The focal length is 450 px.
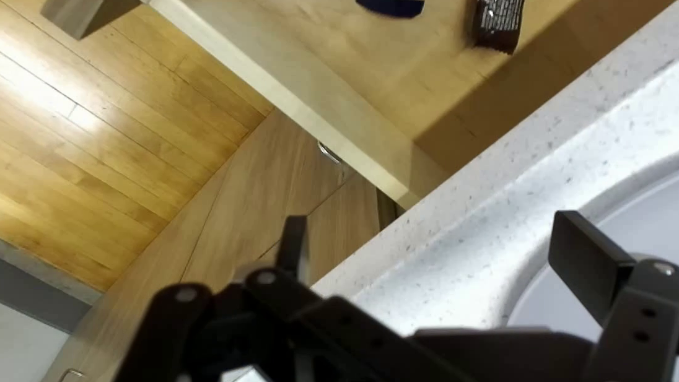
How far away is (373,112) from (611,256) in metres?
0.25

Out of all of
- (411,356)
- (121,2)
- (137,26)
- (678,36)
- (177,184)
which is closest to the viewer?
(411,356)

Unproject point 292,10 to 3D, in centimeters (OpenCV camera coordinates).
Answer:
(-3.4, -13.0, 32.5)

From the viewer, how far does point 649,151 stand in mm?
201

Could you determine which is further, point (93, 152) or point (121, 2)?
point (93, 152)

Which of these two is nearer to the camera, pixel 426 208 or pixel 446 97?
pixel 426 208

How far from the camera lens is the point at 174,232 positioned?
3.637 feet

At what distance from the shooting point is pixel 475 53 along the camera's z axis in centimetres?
33.4

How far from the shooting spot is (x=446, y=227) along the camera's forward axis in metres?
0.23

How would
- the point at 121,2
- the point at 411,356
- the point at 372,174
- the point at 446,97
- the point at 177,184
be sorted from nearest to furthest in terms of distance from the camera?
the point at 411,356 → the point at 121,2 → the point at 372,174 → the point at 446,97 → the point at 177,184

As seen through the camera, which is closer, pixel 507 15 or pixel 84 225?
pixel 507 15

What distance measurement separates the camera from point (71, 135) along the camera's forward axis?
1.27 meters

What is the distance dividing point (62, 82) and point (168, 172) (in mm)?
347

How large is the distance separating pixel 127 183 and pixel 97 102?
25.6 centimetres

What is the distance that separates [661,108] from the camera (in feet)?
0.62

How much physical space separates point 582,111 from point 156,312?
0.19m

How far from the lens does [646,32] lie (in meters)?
0.20

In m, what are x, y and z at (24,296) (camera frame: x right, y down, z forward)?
(-1.074, 0.359, 1.567)

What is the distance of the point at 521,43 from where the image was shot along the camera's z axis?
1.073 feet

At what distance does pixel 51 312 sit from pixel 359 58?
169.4 centimetres

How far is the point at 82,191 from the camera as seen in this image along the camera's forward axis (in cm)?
137.5

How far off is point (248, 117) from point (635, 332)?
3.846ft

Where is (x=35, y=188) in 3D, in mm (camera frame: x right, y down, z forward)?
(-918, -8, 1384)
